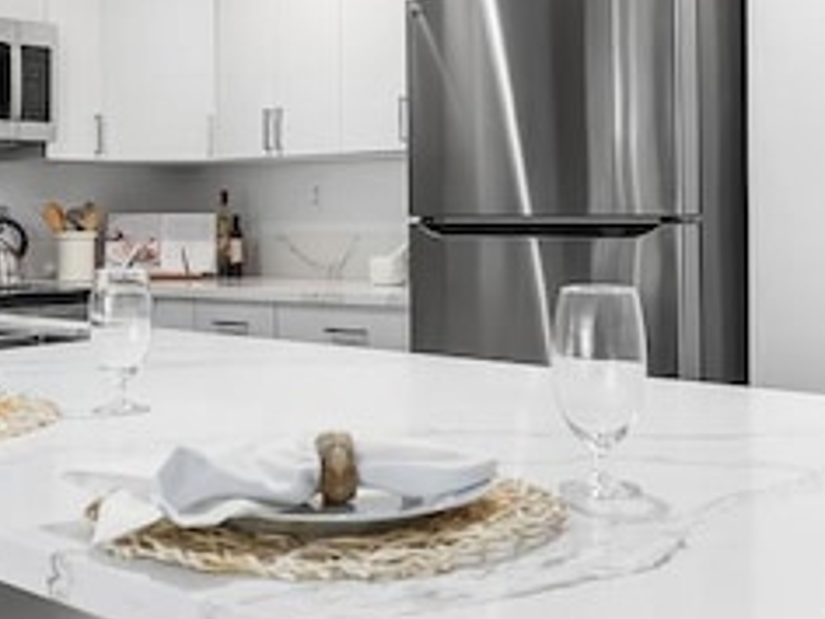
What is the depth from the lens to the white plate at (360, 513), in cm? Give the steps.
Edges: (226, 521), (490, 492)
True size across the view ≈ 18.7 cm
Size in pixels = √((490 − 226)² + (521 − 492)²) = 266 px
Focal length ≈ 1290 px
Distance from the camera = focal length × true size ÷ size in pixels = 1290 × 18.7 ÷ 266 = 90.7 cm
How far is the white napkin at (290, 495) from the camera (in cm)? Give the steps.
Edges: (92, 495), (497, 475)
True size across the view ≈ 29.0 cm
Size in pixels = √((497 − 92)² + (495 − 475)²) = 405 px
Distance from the camera = focal length × true size ÷ size in pixels = 1290 × 29.0 ÷ 405 = 92.4 cm
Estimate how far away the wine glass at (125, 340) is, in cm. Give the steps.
Edges: (121, 264), (121, 415)
True size across the view ≈ 16.4 cm
Size in pixels = 415 − 264 = 151 px
Distance from the camera = focal length × true size ÷ size in pixels = 1290 × 16.4 ÷ 151 = 140.1 cm
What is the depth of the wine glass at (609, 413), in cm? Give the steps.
Edges: (593, 282), (610, 516)
True size across the view ≈ 17.7 cm
Size in pixels = √((610 − 593)² + (516 − 282)²) = 235 px
Distance from the camera = focal length × true size ÷ size in pixels = 1290 × 17.7 ÷ 235 = 97.2 cm
